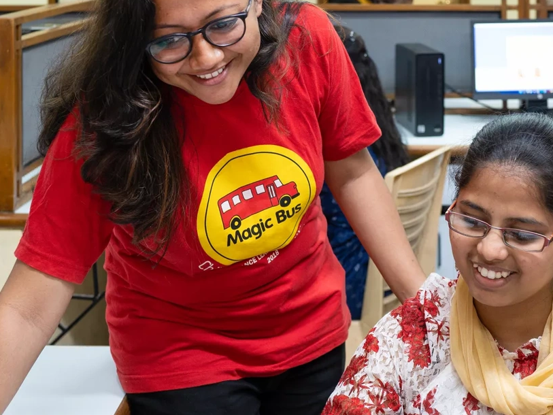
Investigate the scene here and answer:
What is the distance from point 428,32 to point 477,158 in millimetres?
2721

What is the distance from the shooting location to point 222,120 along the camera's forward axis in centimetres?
126

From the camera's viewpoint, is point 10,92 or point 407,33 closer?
point 10,92

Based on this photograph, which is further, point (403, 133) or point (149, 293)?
point (403, 133)

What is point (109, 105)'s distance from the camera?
117 cm

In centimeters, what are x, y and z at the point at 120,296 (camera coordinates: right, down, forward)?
(-21, 12, 138)

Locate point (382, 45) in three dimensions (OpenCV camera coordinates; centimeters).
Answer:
(40, -62, 383)

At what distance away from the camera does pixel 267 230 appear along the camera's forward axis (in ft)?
4.22

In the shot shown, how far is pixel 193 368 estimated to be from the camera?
4.41 feet

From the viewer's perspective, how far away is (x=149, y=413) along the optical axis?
1.38 metres

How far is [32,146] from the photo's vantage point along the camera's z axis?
2.62 meters

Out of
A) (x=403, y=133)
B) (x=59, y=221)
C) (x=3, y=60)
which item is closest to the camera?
(x=59, y=221)

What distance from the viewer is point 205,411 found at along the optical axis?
134 cm

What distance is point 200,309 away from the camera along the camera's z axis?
1.34 metres

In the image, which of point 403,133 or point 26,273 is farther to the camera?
point 403,133

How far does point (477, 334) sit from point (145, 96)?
18.9 inches

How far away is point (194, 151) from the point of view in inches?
49.2

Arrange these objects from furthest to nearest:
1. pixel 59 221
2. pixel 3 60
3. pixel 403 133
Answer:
pixel 403 133 > pixel 3 60 > pixel 59 221

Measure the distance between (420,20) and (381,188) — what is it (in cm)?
247

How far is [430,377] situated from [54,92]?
0.58 m

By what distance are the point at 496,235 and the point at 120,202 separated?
43 cm

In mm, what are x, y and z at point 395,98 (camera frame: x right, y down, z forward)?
(451, -411, 3814)

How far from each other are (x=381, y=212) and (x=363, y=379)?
0.99 feet
